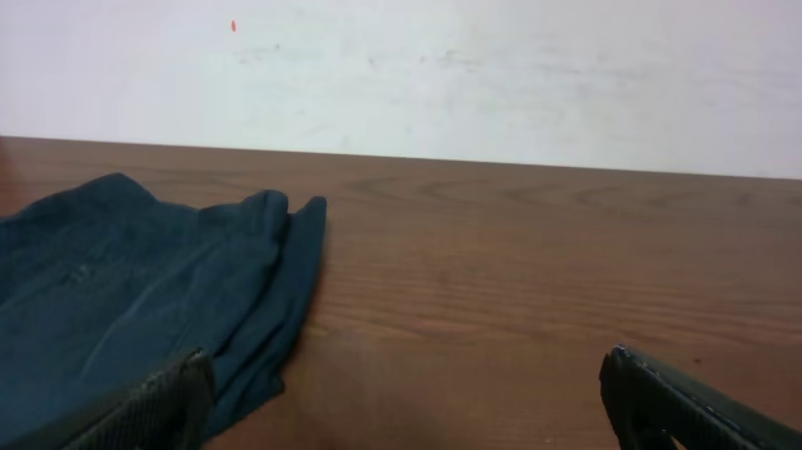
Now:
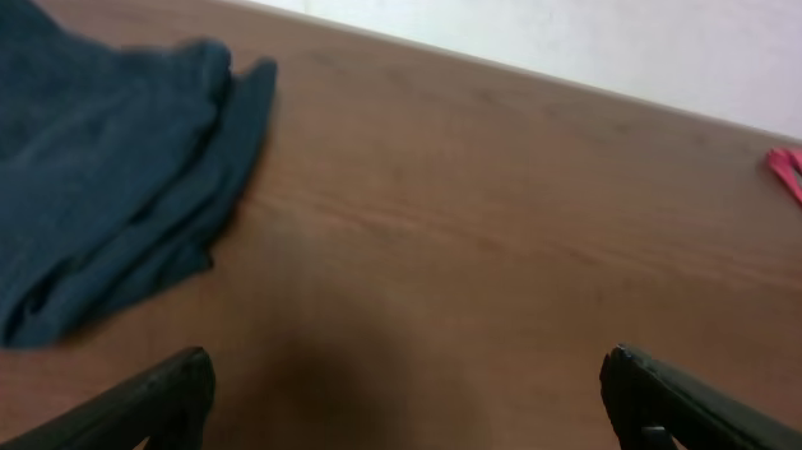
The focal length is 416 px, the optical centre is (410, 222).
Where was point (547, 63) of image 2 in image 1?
[568, 155]
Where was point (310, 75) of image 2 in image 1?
[354, 204]
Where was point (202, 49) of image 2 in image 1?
[264, 200]
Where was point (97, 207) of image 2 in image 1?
[189, 346]
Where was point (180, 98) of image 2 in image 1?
[249, 243]
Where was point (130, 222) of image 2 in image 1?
[215, 356]
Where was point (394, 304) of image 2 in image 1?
[455, 408]
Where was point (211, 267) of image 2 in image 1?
[283, 390]
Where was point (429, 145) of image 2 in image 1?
[468, 249]
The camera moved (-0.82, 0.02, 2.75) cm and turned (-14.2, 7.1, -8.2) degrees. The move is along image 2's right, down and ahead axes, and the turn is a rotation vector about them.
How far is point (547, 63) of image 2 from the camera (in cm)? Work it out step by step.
Same point in image 1: (568, 155)
Lens distortion: small
Corrected for the turn = (568, 155) rotated by (14.2, -7.1, 8.2) degrees = (535, 69)
Disparity in x = 535 - 547 = -12 px
Pixels from centre = 535 - 410 = 125 px
Depth = (focal length · move right - pixels from centre · move ahead) / disparity = (416 · (-0.82) - 125 · 2.75) / (-12) = (-341.12 - 343.75) / (-12) = -684.87 / (-12) = 57.1 cm
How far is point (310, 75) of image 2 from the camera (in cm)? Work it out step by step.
Same point in image 1: (354, 204)
Lens distortion: small
Corrected for the turn = (354, 204) rotated by (14.2, -7.1, 8.2) degrees = (308, 83)
Disparity in y = 83 - 75 = 8 px, too small to triangulate
Depth by eye ≈ 42.6 cm
